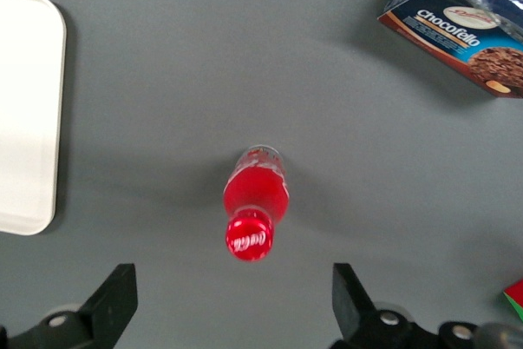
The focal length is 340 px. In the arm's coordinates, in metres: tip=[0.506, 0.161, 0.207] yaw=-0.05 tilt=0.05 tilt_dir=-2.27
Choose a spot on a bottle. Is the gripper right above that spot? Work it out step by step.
Bottle: at (257, 193)
Spot straight below the gripper: (237, 237)
Offset right in the image ≈ 0.010 m
Offset up in the image ≈ 0.013 m
Image right, in the arm's axes = (cos(yaw), sin(yaw)) = (cos(-0.05), sin(-0.05)) = (0.999, -0.050)
Image up, in the arm's axes = (-sin(yaw), cos(yaw)) = (0.050, 0.999)
Move = offset right × image right + offset up × image up = 0.010 × (0.999, -0.050) + 0.013 × (0.050, 0.999) = (0.011, 0.012) m
Target = tip + move = (0.506, 0.161) + (0.011, 0.012) = (0.517, 0.173) m
Distance to move = √(0.011² + 0.012²) = 0.016 m
Lined up (within 0.02 m)? 0.016 < 0.02, so yes
